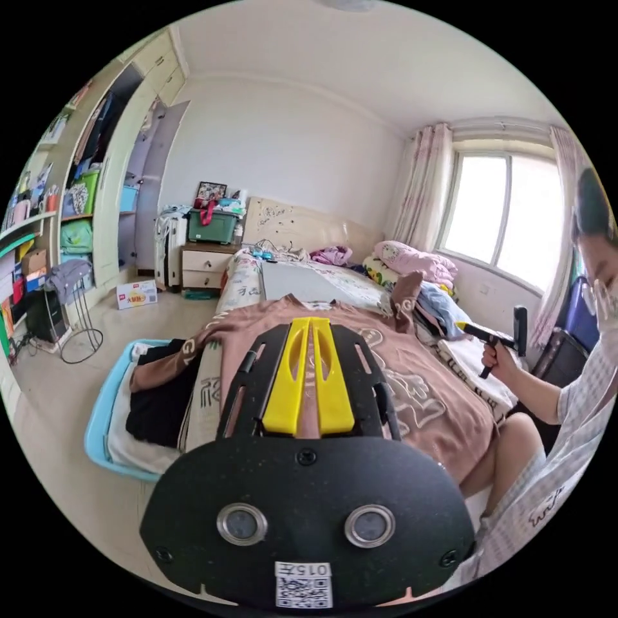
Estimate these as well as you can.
<question>What distance is there between the spot at pixel (223, 384) and the green box at (212, 225)?</question>
<answer>about 1.97 meters</answer>
<question>what depth is the spot at pixel (208, 416) at</question>
<answer>about 0.26 meters</answer>
<question>depth of the nightstand</question>
<answer>about 1.57 meters</answer>
